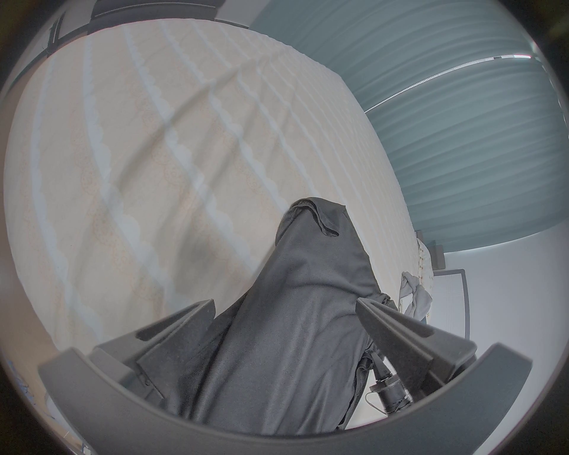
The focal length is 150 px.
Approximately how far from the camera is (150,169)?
105mm

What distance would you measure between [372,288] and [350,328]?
12.3 centimetres

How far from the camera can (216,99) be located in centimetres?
15.6

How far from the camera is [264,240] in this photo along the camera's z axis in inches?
6.64

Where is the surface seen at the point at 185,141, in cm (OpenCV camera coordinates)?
(-10.1, -8.7, 12.8)

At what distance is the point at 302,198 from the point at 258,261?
11.3 centimetres

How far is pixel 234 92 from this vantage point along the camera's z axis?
6.94 inches

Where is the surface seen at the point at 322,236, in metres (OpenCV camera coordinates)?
(0.058, 0.014, 0.224)

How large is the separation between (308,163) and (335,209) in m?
0.092

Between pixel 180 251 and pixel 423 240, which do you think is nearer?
pixel 180 251

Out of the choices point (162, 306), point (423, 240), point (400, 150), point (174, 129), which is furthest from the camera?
point (423, 240)

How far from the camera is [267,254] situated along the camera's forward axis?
0.168 meters

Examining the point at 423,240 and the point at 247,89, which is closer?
the point at 247,89

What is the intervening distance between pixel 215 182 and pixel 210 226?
0.045m

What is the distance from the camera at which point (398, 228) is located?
622mm

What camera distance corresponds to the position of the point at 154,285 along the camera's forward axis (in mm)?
95

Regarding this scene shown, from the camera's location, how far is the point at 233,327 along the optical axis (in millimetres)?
121

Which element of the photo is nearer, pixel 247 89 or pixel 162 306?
pixel 162 306

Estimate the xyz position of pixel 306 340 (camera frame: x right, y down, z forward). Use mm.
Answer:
(30, 149, 172)

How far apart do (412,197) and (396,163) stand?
1.241ft

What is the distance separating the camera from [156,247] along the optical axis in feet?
0.334

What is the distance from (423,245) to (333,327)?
1.477 metres

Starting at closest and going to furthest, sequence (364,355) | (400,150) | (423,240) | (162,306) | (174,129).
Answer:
(162,306) → (174,129) → (364,355) → (400,150) → (423,240)
